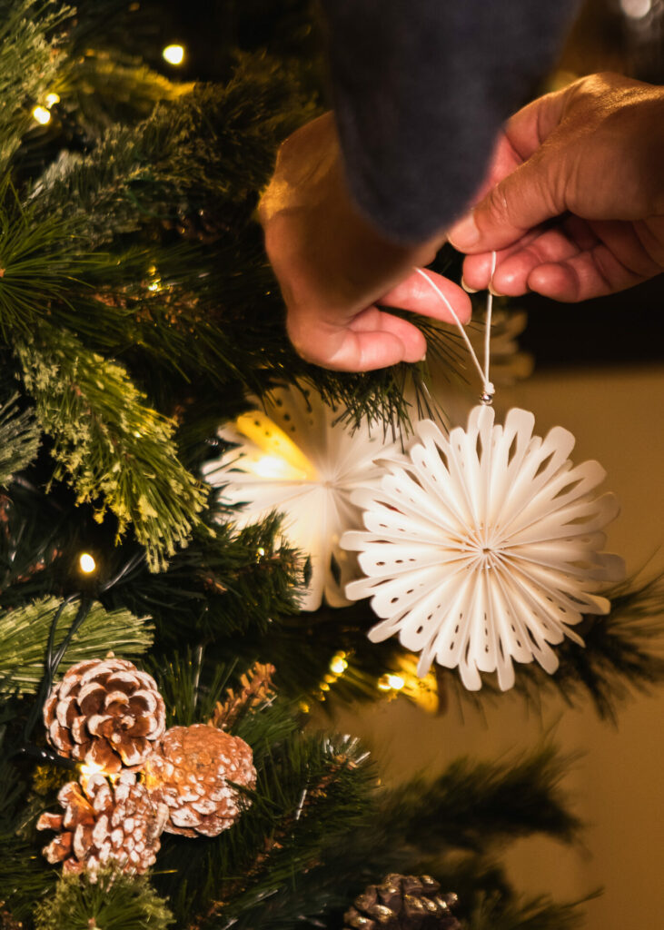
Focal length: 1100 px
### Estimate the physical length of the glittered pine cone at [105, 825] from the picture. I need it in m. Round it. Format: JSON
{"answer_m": 0.04}

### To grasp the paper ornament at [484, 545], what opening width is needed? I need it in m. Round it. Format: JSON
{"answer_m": 0.10}

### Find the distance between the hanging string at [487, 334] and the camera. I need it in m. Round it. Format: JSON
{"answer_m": 0.42}

